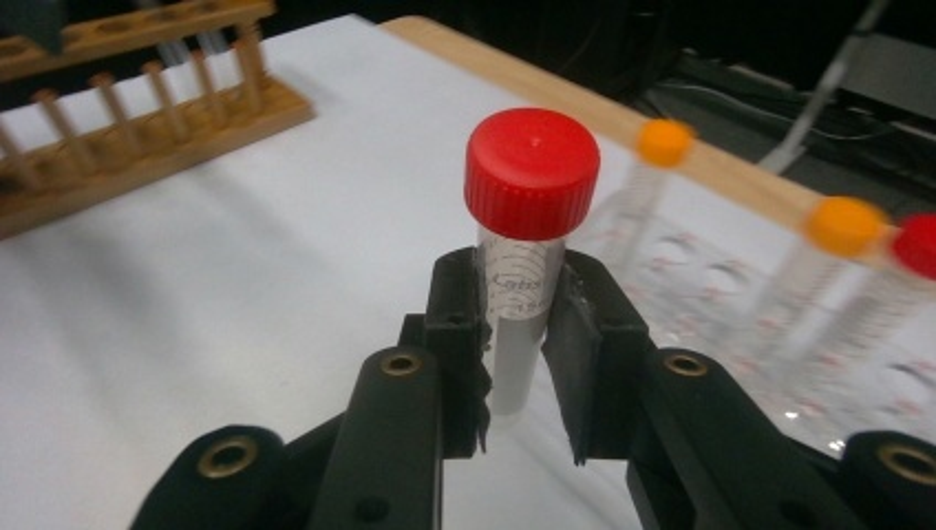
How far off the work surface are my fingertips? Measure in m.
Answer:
The tips are 0.13 metres up.
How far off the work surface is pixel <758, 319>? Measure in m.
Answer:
Its height is 0.07 metres.
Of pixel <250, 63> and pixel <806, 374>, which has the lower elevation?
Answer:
It's pixel <250, 63>.
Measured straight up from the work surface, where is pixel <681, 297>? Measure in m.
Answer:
It's 0.07 metres up.
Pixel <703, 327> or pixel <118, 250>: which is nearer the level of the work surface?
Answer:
Pixel <118, 250> is lower.
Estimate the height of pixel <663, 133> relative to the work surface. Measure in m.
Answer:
It's 0.12 metres up.
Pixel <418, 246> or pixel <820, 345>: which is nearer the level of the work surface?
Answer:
Pixel <418, 246> is lower.
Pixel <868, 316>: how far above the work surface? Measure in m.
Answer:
It's 0.09 metres up.
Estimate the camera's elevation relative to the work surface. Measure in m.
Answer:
It's 0.22 metres up.
